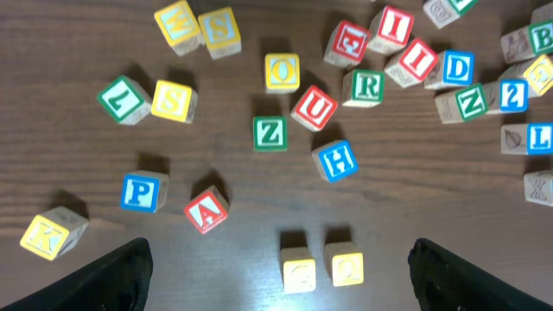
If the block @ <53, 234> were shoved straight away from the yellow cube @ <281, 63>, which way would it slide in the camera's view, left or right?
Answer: left
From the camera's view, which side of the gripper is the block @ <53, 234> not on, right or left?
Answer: right
